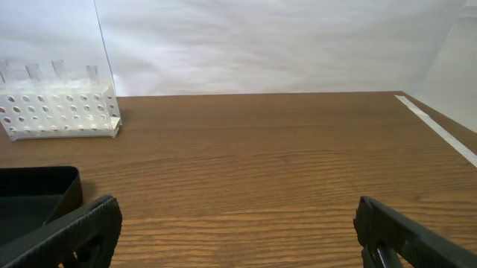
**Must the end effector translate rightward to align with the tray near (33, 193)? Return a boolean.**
false

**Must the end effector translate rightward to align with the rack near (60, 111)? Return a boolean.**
false

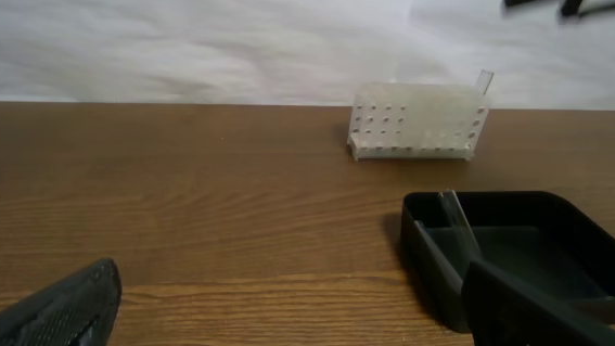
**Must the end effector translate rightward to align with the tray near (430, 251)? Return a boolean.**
true

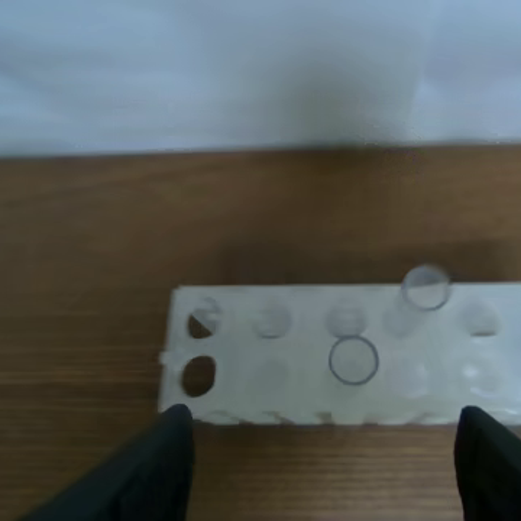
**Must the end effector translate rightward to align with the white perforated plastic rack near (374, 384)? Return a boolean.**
true

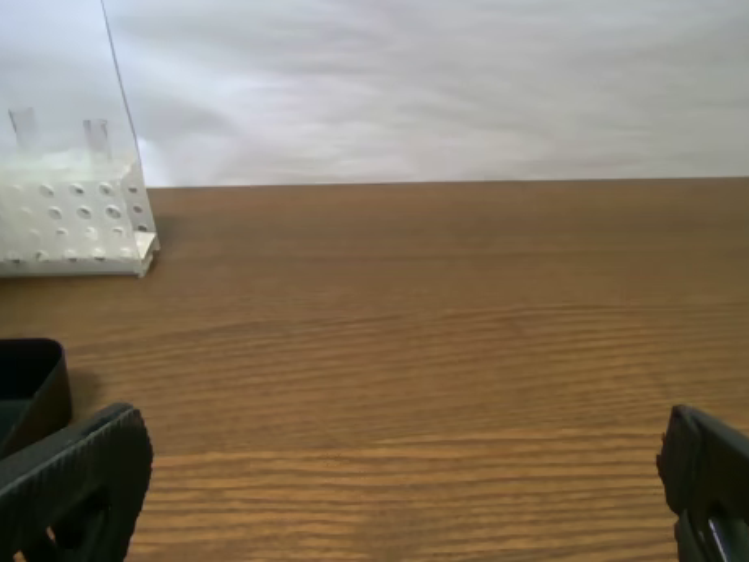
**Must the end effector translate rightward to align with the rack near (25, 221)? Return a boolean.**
false

